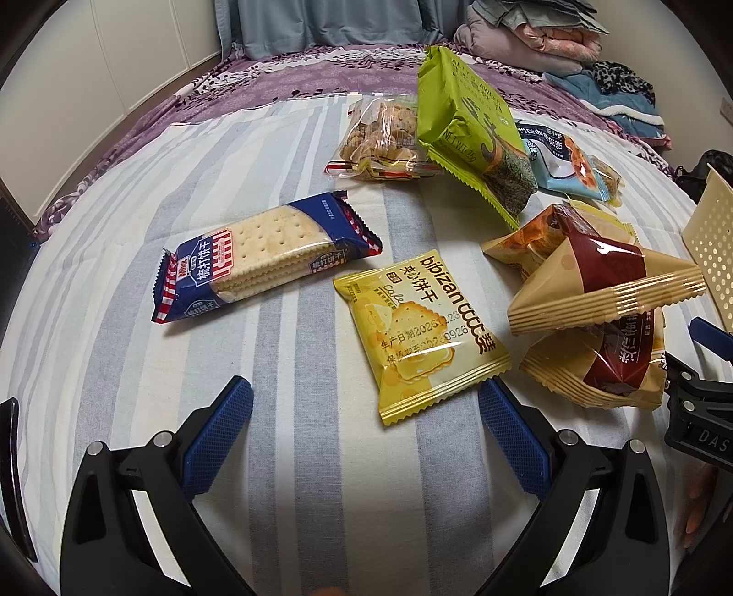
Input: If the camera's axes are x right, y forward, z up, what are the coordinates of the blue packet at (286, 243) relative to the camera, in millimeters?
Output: (-37, 131, 28)
